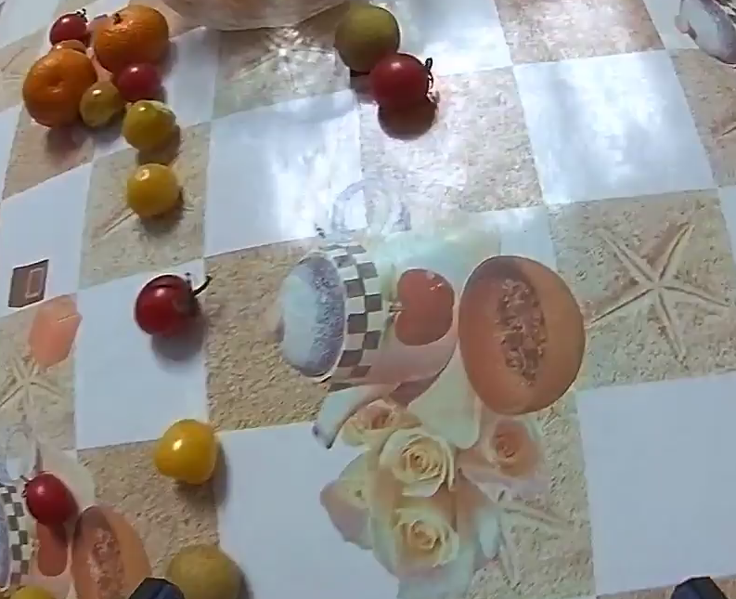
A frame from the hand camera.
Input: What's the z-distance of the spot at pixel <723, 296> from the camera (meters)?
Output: 0.163
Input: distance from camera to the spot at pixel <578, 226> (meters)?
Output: 0.185
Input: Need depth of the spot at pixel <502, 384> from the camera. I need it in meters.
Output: 0.175
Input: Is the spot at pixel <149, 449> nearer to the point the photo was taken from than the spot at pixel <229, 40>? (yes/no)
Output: yes
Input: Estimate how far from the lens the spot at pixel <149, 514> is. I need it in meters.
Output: 0.186
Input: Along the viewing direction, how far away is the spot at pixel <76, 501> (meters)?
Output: 0.194
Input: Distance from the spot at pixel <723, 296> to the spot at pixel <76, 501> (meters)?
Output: 0.247
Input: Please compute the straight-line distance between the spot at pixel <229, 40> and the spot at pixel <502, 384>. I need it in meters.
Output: 0.198
